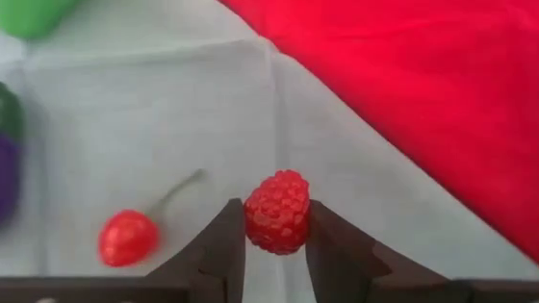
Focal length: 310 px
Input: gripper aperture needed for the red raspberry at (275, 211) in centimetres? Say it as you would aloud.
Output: two centimetres
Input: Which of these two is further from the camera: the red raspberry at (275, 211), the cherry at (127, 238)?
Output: the cherry
